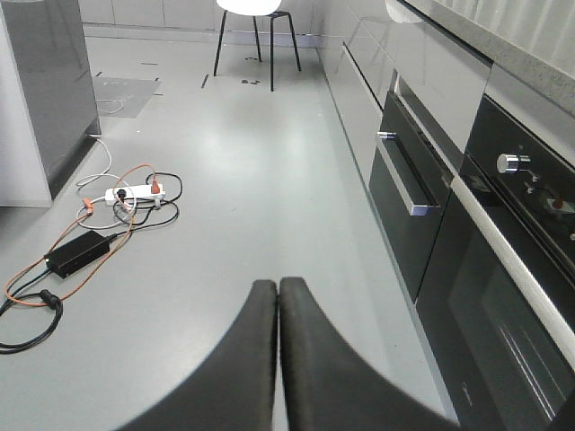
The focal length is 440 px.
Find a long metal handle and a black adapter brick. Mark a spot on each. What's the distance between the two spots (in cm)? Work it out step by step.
Long metal handle: pixel (398, 176), depth: about 123.9 cm
Black adapter brick: pixel (79, 252), depth: about 139.7 cm
Difference in the image plane: about 98.3 cm
Depth difference = 139.7 - 123.9 = 15.8 cm
Straight-line distance = sqrt(difference in the image plane^2 + depth difference^2) = sqrt(98.3^2 + 15.8^2) = 99.6 cm
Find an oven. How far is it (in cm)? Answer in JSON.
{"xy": [503, 297], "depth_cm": 77.8}
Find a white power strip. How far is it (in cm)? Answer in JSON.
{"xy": [130, 192], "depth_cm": 172.4}
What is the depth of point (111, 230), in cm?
157.5
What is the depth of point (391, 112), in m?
1.46
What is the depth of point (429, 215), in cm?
111.9
